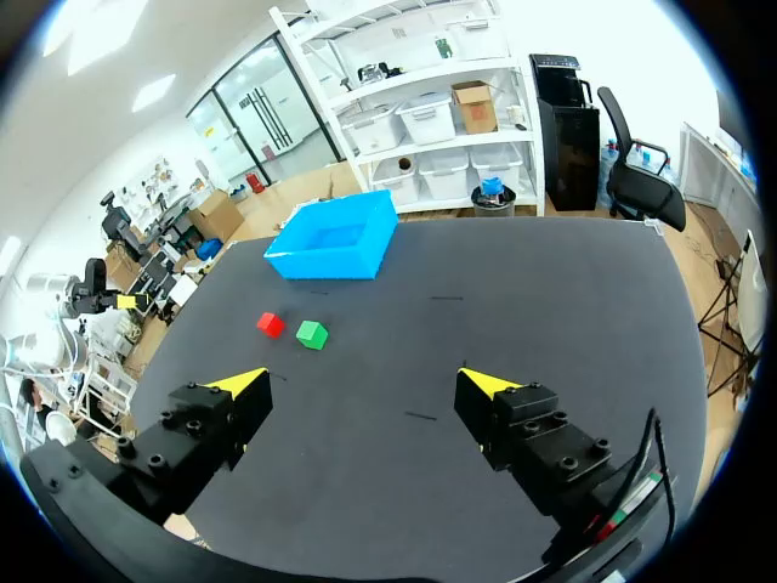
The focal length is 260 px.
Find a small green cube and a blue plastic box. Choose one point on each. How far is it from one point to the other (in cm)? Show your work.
Small green cube: pixel (311, 333), depth ~ 34.8 cm
Blue plastic box: pixel (335, 239), depth ~ 54.0 cm
Gap across the image ~ 16.3 cm
Depth gap = 54.0 - 34.8 = 19.2 cm
Total distance = sqrt(gap across the image**2 + depth gap**2) = sqrt(16.3**2 + 19.2**2) = 25.2 cm
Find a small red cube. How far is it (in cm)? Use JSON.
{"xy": [271, 324], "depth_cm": 39.9}
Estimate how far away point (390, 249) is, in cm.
45.1
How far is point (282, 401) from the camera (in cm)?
31.7
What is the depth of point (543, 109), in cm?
102.8
